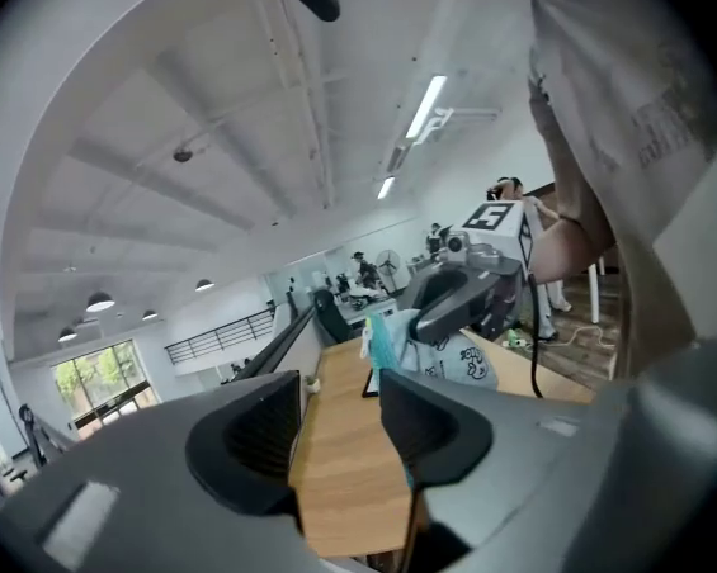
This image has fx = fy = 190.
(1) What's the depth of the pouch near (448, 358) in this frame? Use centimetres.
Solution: It's about 16.8 cm away.
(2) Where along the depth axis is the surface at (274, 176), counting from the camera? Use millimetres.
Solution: Close to 3551 mm.
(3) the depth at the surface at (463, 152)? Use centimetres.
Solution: The depth is 336.0 cm.
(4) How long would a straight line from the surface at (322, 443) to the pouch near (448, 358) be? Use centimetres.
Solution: My estimate is 58.2 cm.
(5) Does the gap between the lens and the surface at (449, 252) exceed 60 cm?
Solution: No
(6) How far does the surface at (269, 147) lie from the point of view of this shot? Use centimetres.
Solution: About 263.0 cm from the camera.
